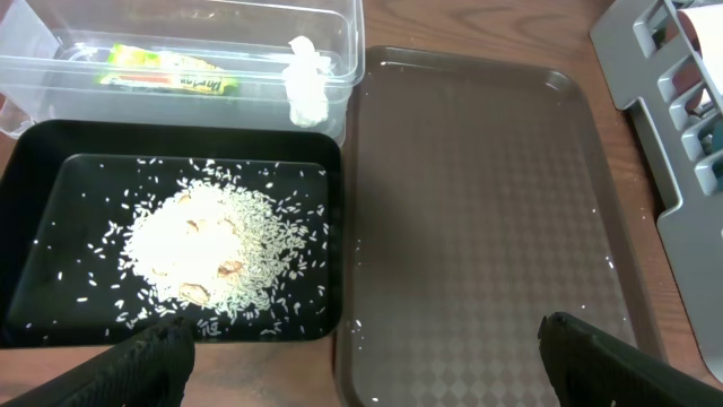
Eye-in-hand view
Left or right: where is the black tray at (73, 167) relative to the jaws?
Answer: For alignment with the black tray at (73, 167), the direction of travel is left.
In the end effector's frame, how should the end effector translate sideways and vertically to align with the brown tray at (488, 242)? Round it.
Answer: In gripper coordinates, pointing the fingers straight at the brown tray at (488, 242) calls for a shift of 12 centimetres to the right and 12 centimetres down.
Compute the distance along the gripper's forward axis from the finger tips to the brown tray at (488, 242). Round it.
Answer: Projected onto the approach axis, the distance from the fingertips to the brown tray at (488, 242) comes to 24 centimetres.
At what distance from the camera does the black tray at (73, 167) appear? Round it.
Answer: The photo places the black tray at (73, 167) at a depth of 34 centimetres.
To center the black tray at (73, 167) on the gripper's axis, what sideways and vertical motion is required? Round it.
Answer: The sideways and vertical offset from the gripper's axis to the black tray at (73, 167) is 27 centimetres to the left and 5 centimetres down.
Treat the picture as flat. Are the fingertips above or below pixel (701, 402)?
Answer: In the picture, the fingertips are above pixel (701, 402).
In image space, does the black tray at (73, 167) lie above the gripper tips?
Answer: Yes.
